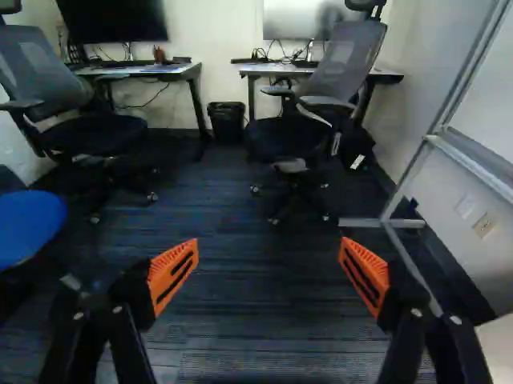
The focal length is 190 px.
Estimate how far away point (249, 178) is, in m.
1.680
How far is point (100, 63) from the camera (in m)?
1.717
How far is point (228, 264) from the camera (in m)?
1.071
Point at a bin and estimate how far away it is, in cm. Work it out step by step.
Location: (227, 119)
Opposite edges: (226, 102), (226, 144)
Apparent size = 144 − 102 = 42 px
Physical size ≈ 42.5 cm
Depth = focal length × physical size ÷ apparent size = 190 × 42.5 ÷ 42 = 192.3 cm
